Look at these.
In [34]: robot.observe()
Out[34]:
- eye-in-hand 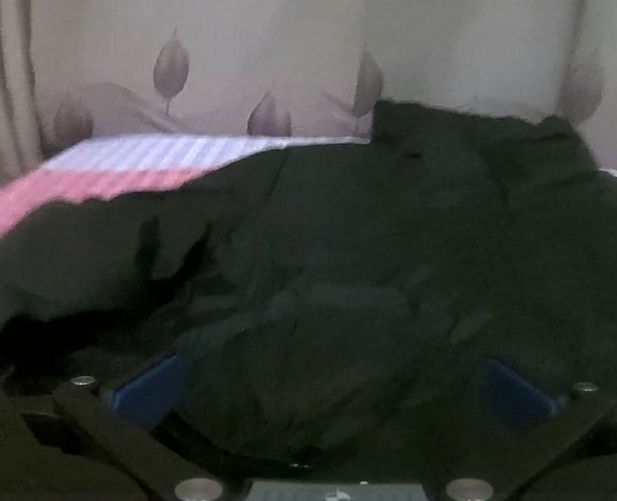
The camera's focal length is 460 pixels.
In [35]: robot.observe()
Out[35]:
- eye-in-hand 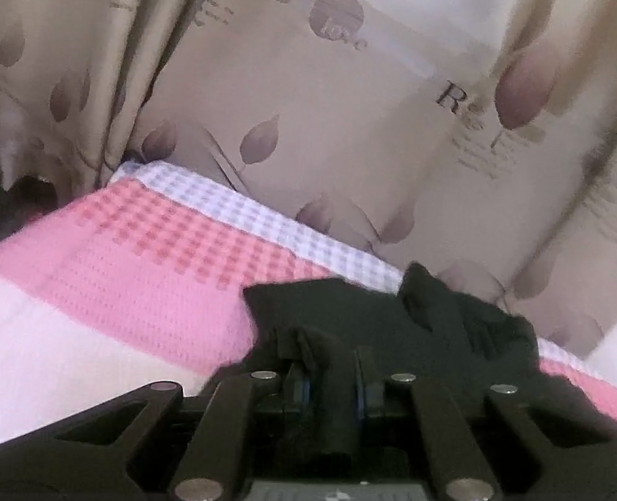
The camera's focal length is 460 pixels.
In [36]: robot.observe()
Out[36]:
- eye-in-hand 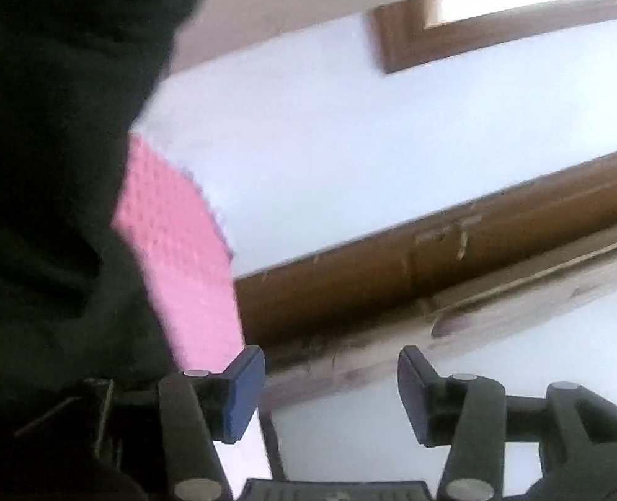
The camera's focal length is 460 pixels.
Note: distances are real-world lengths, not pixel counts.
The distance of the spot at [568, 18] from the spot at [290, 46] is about 0.420 meters.
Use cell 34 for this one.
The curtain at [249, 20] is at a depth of 0.508 meters.
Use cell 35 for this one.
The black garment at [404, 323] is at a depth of 0.485 meters.
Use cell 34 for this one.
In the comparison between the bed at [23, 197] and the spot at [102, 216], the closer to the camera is the spot at [102, 216].
